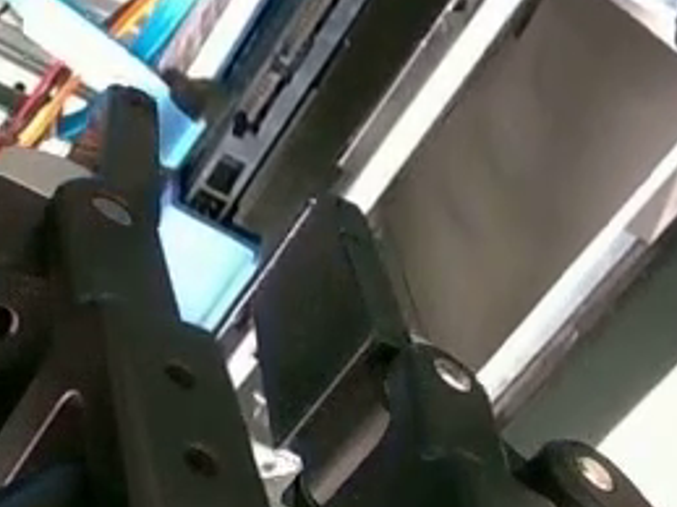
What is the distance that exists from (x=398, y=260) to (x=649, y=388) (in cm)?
13.4

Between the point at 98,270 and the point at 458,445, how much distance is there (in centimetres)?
4.1

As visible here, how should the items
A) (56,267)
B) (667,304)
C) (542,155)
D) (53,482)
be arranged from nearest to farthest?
(53,482)
(56,267)
(667,304)
(542,155)

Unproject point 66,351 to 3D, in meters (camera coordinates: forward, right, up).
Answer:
(0.094, -0.025, -0.009)

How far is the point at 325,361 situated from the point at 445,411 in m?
0.024

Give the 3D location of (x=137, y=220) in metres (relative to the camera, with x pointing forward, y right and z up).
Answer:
(0.112, -0.022, 0.004)

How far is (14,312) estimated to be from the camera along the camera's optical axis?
105mm

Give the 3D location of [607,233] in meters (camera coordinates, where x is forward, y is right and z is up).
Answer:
(0.201, 0.048, 0.004)

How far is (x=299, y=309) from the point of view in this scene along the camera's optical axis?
147 millimetres

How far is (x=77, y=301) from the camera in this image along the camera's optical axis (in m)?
0.096

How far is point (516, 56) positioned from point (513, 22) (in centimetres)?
2.1

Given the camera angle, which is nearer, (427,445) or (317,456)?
(427,445)

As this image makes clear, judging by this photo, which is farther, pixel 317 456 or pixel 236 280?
pixel 236 280

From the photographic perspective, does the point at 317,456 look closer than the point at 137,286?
No

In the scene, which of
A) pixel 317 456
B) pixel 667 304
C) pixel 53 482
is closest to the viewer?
pixel 53 482

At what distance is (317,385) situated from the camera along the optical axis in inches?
5.24

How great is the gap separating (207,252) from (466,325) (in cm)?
9.6

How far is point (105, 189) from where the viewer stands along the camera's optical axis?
0.377 feet

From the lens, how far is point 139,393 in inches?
3.30

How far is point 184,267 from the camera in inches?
8.05

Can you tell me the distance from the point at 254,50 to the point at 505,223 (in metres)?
0.109

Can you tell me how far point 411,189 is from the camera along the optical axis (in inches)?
13.97

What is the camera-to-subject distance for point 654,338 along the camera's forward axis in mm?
204
